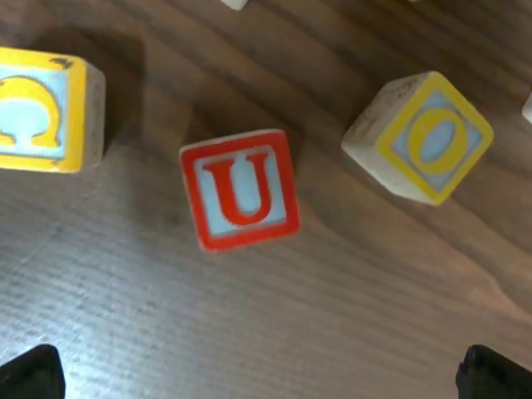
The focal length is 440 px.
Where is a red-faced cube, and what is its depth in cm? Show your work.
Position in the image: (236, 167)
Edges: (230, 137), (254, 242)
Apparent span = sqrt((254 - 230)^2 + (242 - 137)^2) = 108 px
Physical span ≈ 3.0 cm
Depth = focal length * physical span / apparent span = 440 * 3.0 / 108 = 12.2 cm
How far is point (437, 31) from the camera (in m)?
0.156
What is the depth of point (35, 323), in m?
0.152
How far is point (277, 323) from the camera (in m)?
0.167
